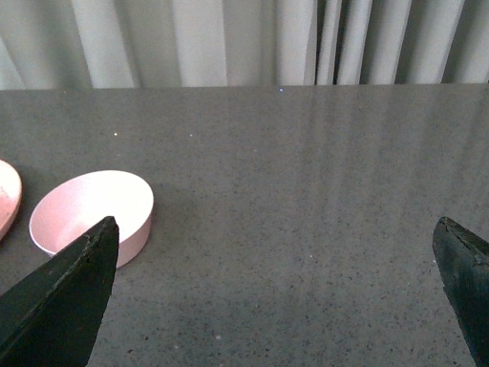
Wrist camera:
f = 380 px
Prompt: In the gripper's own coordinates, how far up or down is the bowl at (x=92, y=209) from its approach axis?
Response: down by 8.6 inches

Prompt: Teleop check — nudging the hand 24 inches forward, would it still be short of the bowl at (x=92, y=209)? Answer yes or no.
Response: no

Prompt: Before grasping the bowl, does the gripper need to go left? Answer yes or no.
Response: yes

